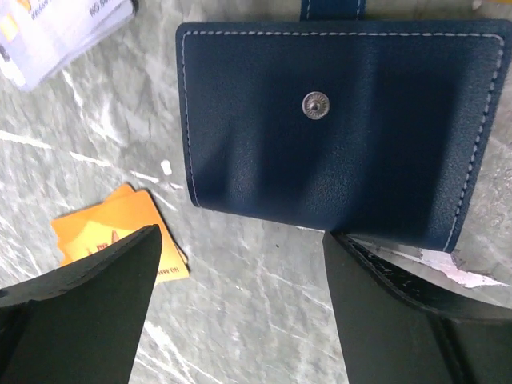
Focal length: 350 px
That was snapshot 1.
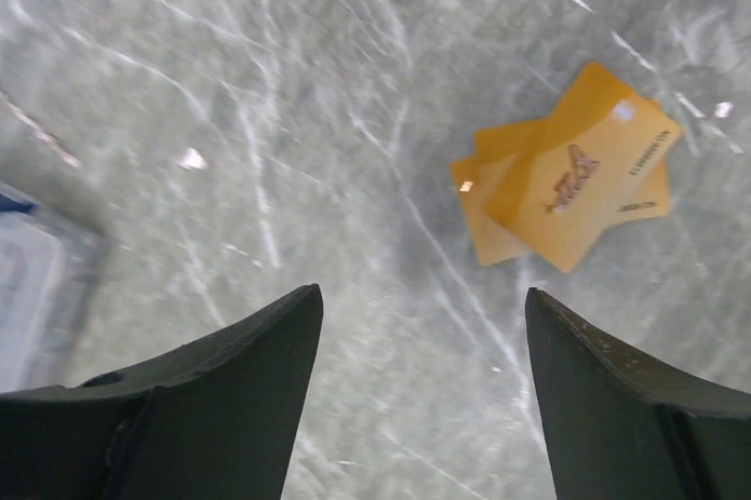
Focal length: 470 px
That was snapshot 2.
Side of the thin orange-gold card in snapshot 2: right.
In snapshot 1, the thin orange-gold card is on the left.
